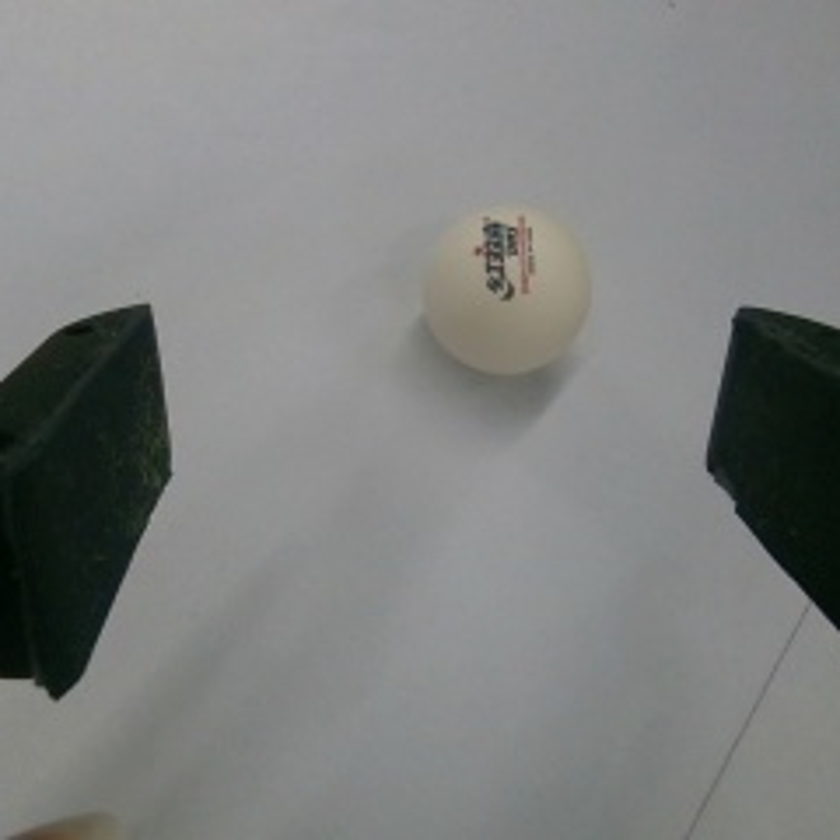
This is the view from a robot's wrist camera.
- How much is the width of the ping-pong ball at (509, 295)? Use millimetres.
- 38 mm
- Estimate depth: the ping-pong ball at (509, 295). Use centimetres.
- 16.4 cm
